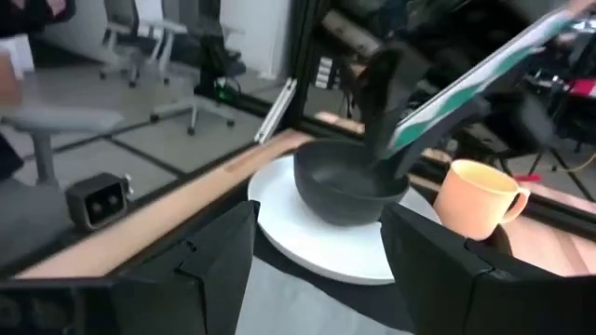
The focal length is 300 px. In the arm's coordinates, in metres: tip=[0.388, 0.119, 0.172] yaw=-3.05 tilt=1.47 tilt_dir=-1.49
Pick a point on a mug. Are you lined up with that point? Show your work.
Mug: pixel (477, 197)
Spot straight below the gripper: below the picture
Error right in the picture: about 0.239 m
Error up in the picture: about 0.235 m
Picture right, in the arm's axes = (cos(yaw), sin(yaw)) = (cos(-3.05), sin(-3.05)) = (-0.996, -0.091)
Picture up, in the arm's axes = (-sin(yaw), cos(yaw)) = (0.091, -0.996)
Move = error right * picture right + error up * picture up = 0.239 * (-0.996, -0.091) + 0.235 * (0.091, -0.996) = (-0.217, -0.256) m
Target = tip + move = (0.388, 0.119) + (-0.217, -0.256) = (0.171, -0.137) m
Distance to move = sqrt((-0.217)^2 + (-0.256)^2) = 0.336 m
Lined up (within 0.02 m)? 0.336 >= 0.02, so no
